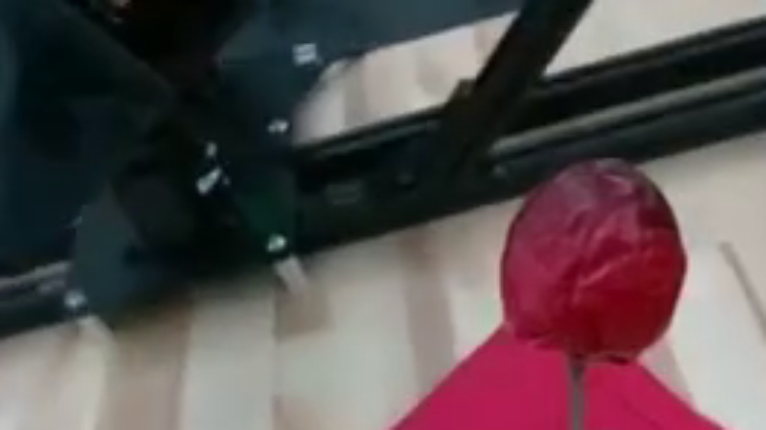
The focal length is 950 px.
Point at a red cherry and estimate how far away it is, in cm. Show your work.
Location: (592, 261)
Endpoints: (593, 162), (593, 358)
Size in pixels = 358 - 162 = 196 px
Real size ~ 2.2 cm
Distance from the camera = focal length * real size / size in pixels = 950 * 2.2 / 196 = 10.7 cm
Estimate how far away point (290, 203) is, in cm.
49.0
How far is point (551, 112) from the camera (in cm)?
50.5
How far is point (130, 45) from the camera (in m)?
0.262
